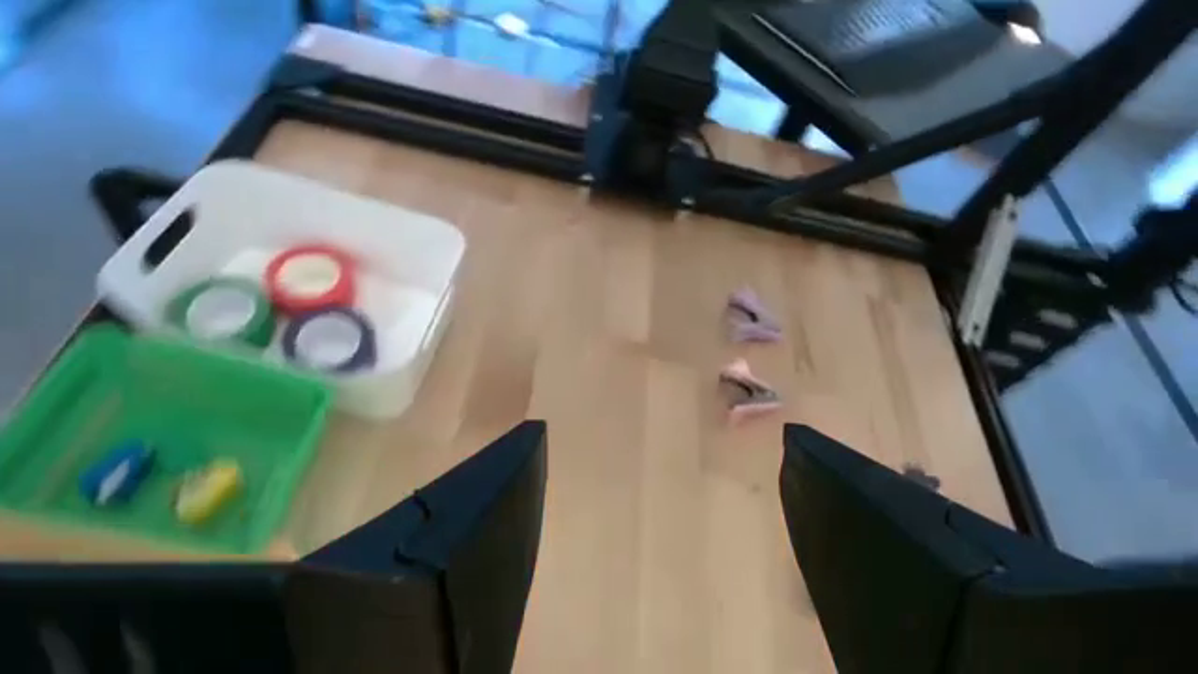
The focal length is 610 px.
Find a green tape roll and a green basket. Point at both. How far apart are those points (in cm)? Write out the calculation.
Green tape roll: pixel (221, 311), depth ≈ 43.0 cm
Green basket: pixel (156, 392), depth ≈ 39.6 cm
Offset across the image ≈ 5.9 cm
Depth offset = 43.0 - 39.6 = 3.4 cm
Distance = √(offset across the image² + depth offset²) = √(5.9² + 3.4²) = 6.8 cm
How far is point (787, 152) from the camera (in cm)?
74.5
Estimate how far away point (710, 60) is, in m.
0.526
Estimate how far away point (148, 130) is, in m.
1.667
